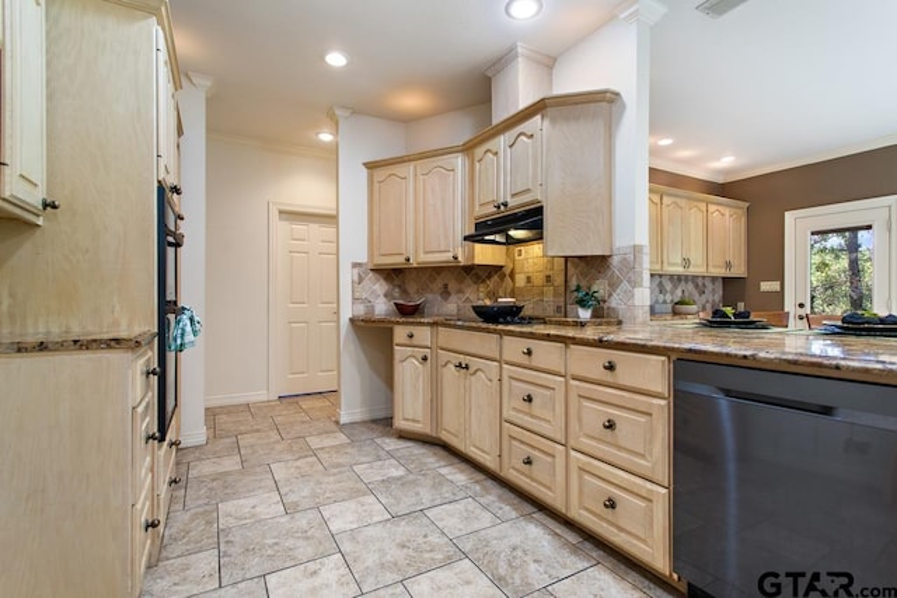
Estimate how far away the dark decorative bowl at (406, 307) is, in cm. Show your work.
Endpoints: (393, 304), (424, 303)
True size ≈ 26.0 cm
Apparent size = √((424 − 393)² + (304 − 303)²) = 31 px
Focal length ≈ 430 px
Distance from the camera = focal length × true size ÷ apparent size = 430 × 26.0 ÷ 31 = 360.6 cm
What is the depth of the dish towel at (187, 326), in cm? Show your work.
Endpoints: (190, 306), (178, 352)
True size ≈ 23.2 cm
Apparent size = √((190 − 178)² + (352 − 306)²) = 48 px
Distance from the camera = focal length × true size ÷ apparent size = 430 × 23.2 ÷ 48 = 207.8 cm
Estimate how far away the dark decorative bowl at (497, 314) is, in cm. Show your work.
Endpoints: (471, 308), (524, 307)
True size ≈ 32.5 cm
Apparent size = √((524 − 471)² + (308 − 307)²) = 53 px
Distance from the camera = focal length × true size ÷ apparent size = 430 × 32.5 ÷ 53 = 263.7 cm
